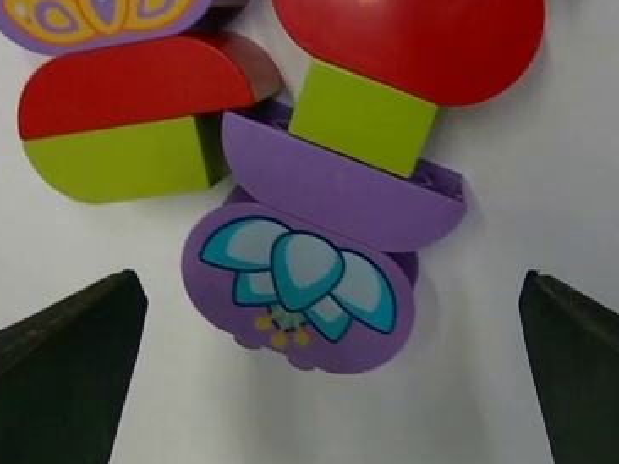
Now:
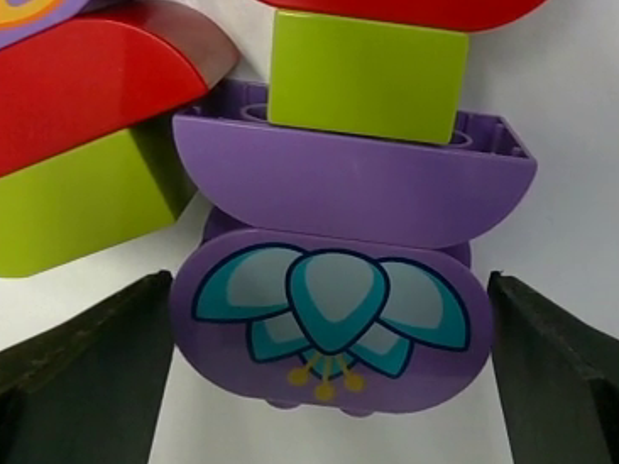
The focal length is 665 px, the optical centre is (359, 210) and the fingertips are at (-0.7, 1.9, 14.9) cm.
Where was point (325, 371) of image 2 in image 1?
[283, 324]
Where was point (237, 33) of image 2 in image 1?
[285, 68]
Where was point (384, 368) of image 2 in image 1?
[327, 333]
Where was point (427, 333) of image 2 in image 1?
[364, 313]
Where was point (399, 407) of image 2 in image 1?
[333, 367]
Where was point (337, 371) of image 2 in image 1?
[292, 326]
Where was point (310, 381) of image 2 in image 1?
[270, 329]
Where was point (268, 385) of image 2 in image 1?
[239, 324]
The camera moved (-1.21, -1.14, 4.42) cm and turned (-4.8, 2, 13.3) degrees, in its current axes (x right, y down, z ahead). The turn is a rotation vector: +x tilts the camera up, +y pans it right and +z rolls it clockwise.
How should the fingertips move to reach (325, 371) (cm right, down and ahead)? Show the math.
Same point in image 1: (283, 324)
Lens distortion: small
With the camera's turn undone = (283, 324) rotated by (4.8, -2, -13.3) degrees = (282, 285)
Parallax in y = 285 − 371 = -86 px
Pixels from centre = 285 − 210 = 75 px
Depth = (focal length × move down − pixels from centre × move ahead) / parallax = (665 × (-1.14) − 75 × 4.42) / (-86) = (-758.1 − 331.5) / (-86) = -1089.6 / (-86) = 12.7 cm
Right of the camera = (x − centre x) × depth / focal length = (325 − 359) × 12.7 / 665 = -0.6 cm
Down from the camera = (y − centre y) × depth / focal length = (371 − 210) × 12.7 / 665 = 3.1 cm
From the fingertips = (right, down, depth) − fingertips = (-0.6, 3.1, 12.7) − (-0.7, 1.9, 14.9) = (0.1, 1.2, -2.2) cm
Between the fingers? yes
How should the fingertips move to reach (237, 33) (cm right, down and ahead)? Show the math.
Same point in image 1: (285, 68)
Lens distortion: small
With the camera's turn undone = (285, 68) rotated by (4.8, -2, -13.3) degrees = (222, 32)
Parallax in x = 222 − 237 = -15 px
Pixels from centre = 222 − 359 = -137 px
Depth = (focal length × move right − pixels from centre × move ahead) / parallax = (665 × (-1.21) − (-137) × 4.42) / (-15) = (-804.65 − (-605.54)) / (-15) = -199.11 / (-15) = 13.3 cm
Right of the camera = (x − centre x) × depth / focal length = (237 − 359) × 13.3 / 665 = -2.4 cm
Down from the camera = (y − centre y) × depth / focal length = (33 − 210) × 13.3 / 665 = -3.5 cm
From the fingertips = (right, down, depth) − fingertips = (-2.4, -3.5, 13.3) − (-0.7, 1.9, 14.9) = (-1.7, -5.4, -1.6) cm
Between the fingers? no
